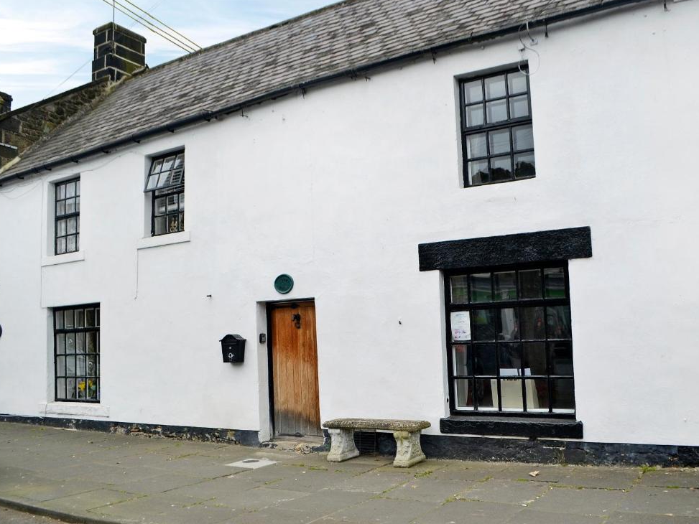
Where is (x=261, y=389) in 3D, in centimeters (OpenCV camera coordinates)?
(-133, 194, 1015)

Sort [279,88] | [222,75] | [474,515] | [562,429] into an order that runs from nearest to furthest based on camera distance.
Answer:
[474,515]
[562,429]
[279,88]
[222,75]

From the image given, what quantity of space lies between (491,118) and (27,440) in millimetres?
9317

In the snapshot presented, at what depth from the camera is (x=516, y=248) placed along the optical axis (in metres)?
8.06

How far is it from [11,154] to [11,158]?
0.08m

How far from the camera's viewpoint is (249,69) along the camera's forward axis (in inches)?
478

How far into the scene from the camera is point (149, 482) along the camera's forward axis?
26.3 ft

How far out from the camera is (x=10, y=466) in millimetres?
9326

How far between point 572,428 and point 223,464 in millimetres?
4498

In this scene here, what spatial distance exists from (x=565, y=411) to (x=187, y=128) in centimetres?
749

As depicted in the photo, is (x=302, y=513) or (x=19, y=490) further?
(x=19, y=490)

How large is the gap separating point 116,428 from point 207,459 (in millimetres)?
3322

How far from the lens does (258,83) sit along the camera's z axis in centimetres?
1107

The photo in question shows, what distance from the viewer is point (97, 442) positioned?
1111 cm

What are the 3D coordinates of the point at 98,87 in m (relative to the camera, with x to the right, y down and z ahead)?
(-6.29, -4.36, 16.75)

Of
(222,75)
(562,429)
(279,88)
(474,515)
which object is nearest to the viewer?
(474,515)

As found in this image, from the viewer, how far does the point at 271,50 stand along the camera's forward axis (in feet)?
41.0

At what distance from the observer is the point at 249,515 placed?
6.40 meters

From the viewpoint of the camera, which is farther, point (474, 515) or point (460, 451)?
point (460, 451)

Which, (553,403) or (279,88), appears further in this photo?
(279,88)

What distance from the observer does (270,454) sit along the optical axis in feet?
31.4

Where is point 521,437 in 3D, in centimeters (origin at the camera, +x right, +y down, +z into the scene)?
(205, 209, 793)

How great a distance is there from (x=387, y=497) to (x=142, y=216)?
23.5 ft
